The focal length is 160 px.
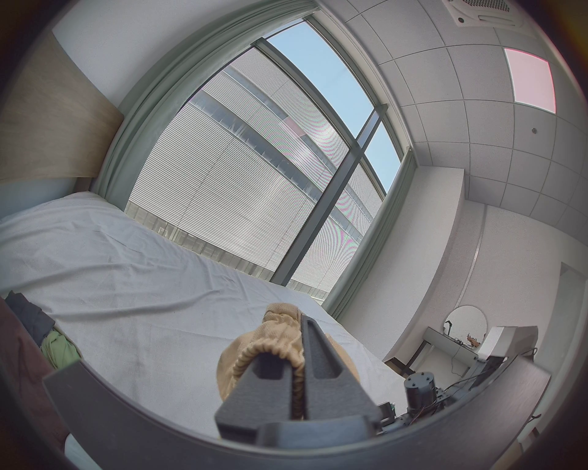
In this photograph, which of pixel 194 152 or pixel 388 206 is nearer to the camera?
pixel 194 152

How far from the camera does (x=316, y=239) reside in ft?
5.144

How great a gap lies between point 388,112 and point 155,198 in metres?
2.765

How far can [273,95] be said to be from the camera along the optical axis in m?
1.037

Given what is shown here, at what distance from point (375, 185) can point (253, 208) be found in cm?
162.0

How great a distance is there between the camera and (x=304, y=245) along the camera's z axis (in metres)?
1.440

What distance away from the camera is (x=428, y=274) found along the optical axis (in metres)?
1.443

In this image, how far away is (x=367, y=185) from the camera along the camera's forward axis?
184.7 centimetres

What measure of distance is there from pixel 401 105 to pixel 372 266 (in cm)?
218.1

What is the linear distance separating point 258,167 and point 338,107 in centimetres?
115.3

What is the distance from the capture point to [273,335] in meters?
0.062

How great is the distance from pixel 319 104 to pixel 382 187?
134.6cm

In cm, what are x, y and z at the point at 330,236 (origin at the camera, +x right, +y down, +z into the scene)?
(39.2, 0.8, 166.9)

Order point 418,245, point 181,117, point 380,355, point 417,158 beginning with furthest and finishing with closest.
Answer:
point 417,158 → point 418,245 → point 380,355 → point 181,117

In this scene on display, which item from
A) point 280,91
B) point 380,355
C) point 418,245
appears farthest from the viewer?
point 418,245

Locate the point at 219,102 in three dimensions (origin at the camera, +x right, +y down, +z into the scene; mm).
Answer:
(-526, -948, 858)

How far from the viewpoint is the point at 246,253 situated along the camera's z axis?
4.231ft

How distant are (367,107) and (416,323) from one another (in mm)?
3070

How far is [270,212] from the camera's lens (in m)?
1.321

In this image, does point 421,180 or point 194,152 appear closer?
point 194,152

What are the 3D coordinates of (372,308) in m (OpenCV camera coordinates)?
(0.963, 0.891, 1.708)

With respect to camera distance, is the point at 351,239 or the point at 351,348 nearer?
the point at 351,348

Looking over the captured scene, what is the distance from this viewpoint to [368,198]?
1.900 metres
